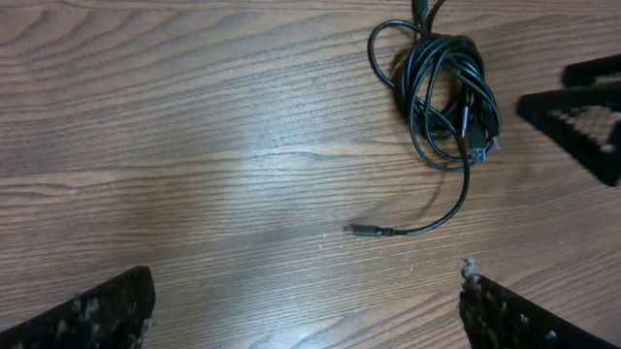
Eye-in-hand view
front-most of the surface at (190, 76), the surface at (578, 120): surface at (578, 120)
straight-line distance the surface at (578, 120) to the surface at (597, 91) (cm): 2.1
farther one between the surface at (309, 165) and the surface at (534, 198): surface at (534, 198)
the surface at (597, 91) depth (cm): 19.8
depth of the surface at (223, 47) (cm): 26.6
